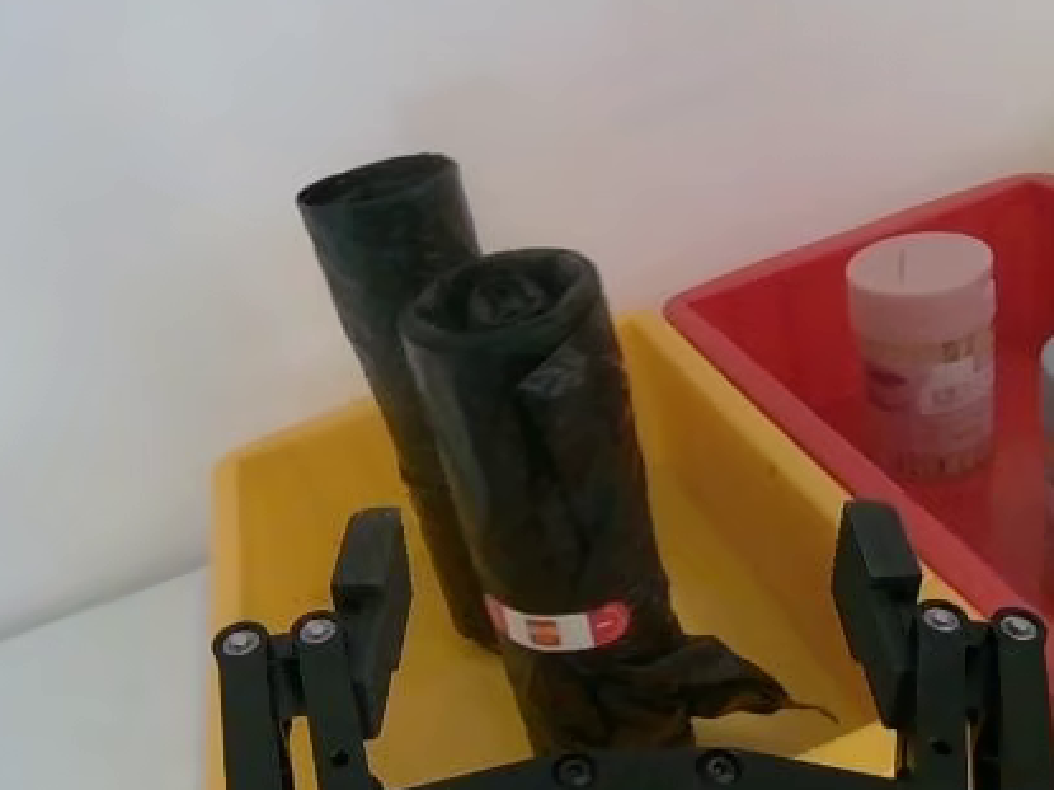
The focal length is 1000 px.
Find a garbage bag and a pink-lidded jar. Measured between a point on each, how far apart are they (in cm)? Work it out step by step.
Garbage bag: at (509, 339), depth ≈ 18.6 cm
Pink-lidded jar: at (923, 293), depth ≈ 34.9 cm
Offset across the image ≈ 13.6 cm
Depth offset = 34.9 − 18.6 = 16.3 cm
Straight-line distance = √(offset across the image² + depth offset²) = √(13.6² + 16.3²) = 21.2 cm
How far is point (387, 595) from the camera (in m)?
0.162
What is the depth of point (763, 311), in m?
0.423
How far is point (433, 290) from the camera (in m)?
0.215
